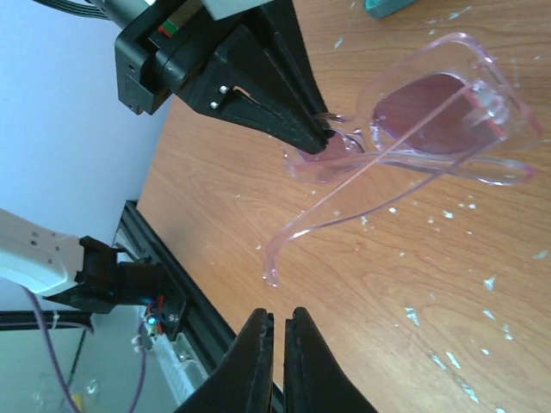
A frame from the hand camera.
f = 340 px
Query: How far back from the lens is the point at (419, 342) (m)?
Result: 0.22m
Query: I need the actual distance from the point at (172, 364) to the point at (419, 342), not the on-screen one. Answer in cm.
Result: 34cm
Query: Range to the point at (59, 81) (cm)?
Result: 62cm
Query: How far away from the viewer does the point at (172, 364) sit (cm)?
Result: 44cm
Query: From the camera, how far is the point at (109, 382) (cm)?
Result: 61cm
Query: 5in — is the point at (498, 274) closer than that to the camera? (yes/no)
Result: No
